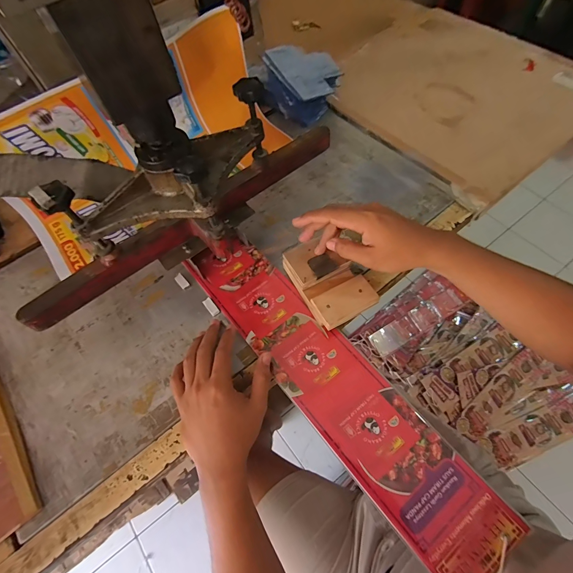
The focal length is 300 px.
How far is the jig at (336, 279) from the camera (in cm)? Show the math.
Edges: (302, 243), (353, 319)
True span ≈ 12.6 cm
Apparent span = √((353 − 302)² + (319 − 243)²) = 92 px
Depth = focal length × true span ÷ apparent span = 300 × 12.6 ÷ 92 = 41.1 cm
